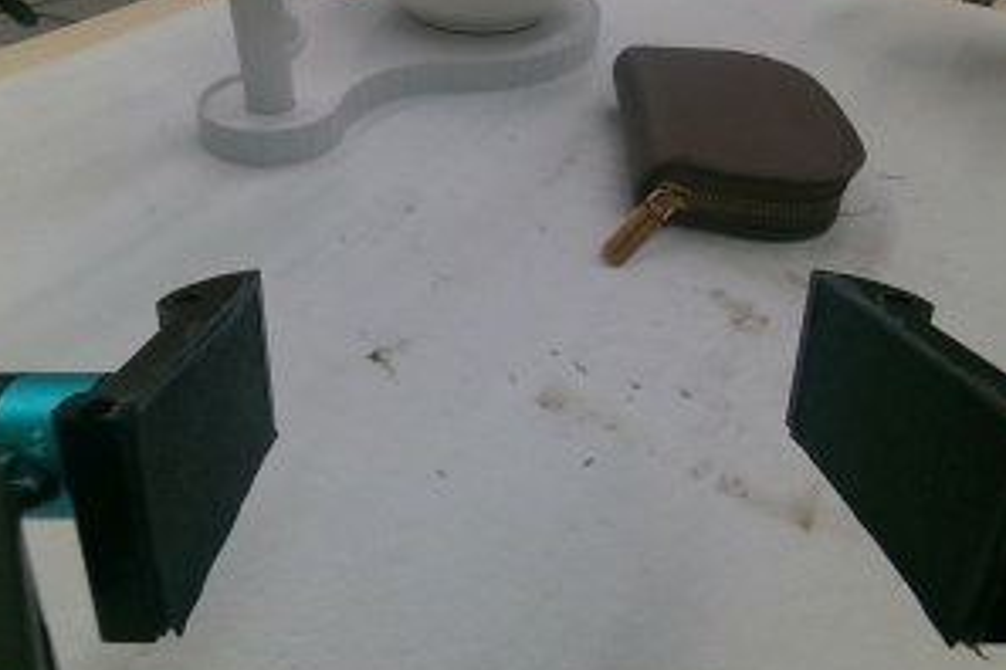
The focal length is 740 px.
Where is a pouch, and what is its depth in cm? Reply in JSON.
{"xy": [740, 140], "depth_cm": 27.0}
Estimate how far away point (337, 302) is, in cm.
23.2
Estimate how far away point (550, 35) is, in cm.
37.5
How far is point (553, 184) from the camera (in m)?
0.292
